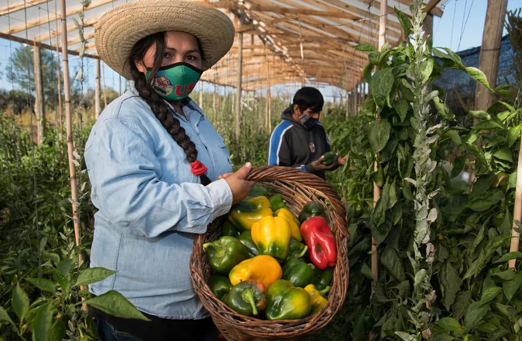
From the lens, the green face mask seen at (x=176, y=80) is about 1.35 m away.
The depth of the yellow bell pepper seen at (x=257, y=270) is 1.28 m.
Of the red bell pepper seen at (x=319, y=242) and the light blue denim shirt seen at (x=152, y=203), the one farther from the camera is the red bell pepper.
